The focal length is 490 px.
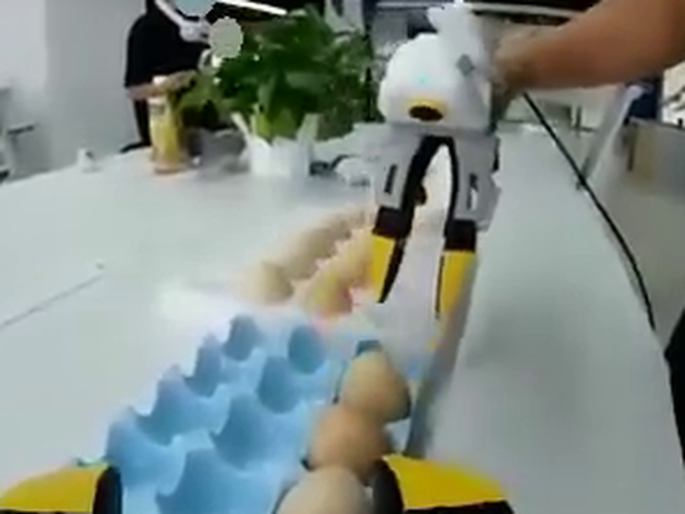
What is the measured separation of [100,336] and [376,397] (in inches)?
9.59

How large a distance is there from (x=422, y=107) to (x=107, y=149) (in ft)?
10.232

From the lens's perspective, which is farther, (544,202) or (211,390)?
(544,202)

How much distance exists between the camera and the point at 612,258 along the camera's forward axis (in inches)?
23.61

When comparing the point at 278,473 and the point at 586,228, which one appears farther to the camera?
the point at 586,228

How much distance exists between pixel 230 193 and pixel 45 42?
8.163 ft

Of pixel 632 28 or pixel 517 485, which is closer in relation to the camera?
pixel 517 485

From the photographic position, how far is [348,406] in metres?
0.241

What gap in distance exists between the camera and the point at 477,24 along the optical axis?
28.8cm

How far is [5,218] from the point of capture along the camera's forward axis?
0.660 m

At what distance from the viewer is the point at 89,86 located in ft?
8.890

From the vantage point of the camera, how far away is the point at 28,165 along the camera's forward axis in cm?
247.6

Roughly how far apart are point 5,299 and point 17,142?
260.5 cm

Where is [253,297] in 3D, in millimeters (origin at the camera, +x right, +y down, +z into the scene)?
(-70, 32, 381)

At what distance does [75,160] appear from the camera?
8.828ft

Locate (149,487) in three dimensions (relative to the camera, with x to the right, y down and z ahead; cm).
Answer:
(-8.5, 11.0, 19.9)

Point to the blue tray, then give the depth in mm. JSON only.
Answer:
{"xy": [204, 461], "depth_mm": 211}

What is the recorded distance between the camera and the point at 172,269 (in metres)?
0.507
